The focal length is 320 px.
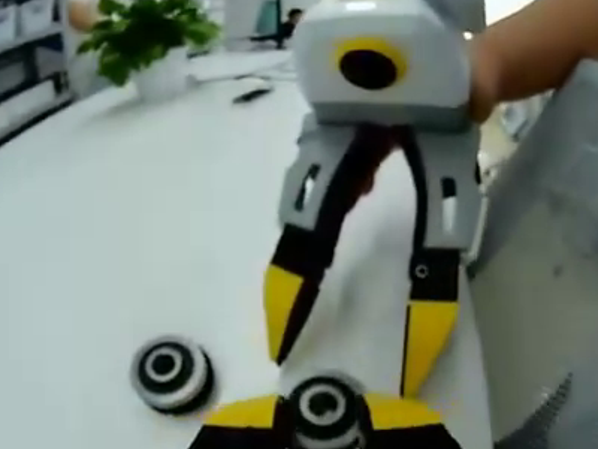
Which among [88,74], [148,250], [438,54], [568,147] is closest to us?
[438,54]

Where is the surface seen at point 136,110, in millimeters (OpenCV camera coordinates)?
(-390, -279, 660)

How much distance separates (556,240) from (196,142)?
1.425 feet

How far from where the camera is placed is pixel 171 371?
13.5cm

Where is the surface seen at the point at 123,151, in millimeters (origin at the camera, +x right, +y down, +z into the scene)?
(-272, -115, 431)

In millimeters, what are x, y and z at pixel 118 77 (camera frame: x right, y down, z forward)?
(-433, -357, 615)

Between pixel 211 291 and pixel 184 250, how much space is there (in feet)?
0.171

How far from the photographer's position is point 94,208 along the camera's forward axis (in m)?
0.298

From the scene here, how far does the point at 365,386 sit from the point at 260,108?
515mm

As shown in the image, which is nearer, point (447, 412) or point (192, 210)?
point (447, 412)

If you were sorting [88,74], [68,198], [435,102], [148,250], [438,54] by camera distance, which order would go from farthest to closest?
[88,74], [68,198], [148,250], [435,102], [438,54]

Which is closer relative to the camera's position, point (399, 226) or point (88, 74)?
point (399, 226)

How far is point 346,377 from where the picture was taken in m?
0.135

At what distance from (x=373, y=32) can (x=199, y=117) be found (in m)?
0.507

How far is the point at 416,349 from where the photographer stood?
122 millimetres

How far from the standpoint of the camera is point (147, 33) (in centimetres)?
57.0

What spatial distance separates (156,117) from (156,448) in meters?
0.603

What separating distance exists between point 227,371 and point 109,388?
7.3cm

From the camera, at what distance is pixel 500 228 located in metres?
0.224

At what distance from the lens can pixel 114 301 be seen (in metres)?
0.194

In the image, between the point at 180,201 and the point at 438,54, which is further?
the point at 180,201

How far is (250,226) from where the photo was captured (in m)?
0.260

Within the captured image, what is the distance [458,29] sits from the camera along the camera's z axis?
101 mm
